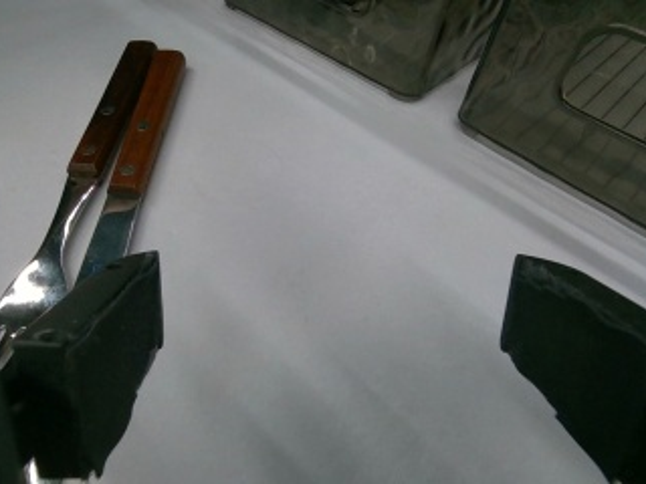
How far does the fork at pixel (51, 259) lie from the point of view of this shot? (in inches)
5.7 inches
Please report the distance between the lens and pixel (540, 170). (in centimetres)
19.7 centimetres
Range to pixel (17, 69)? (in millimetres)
218 millimetres
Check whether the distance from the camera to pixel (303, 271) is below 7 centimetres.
nope
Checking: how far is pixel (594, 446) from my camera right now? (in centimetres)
7.3 centimetres
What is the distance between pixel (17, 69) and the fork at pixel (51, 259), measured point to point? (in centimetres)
13.8 centimetres
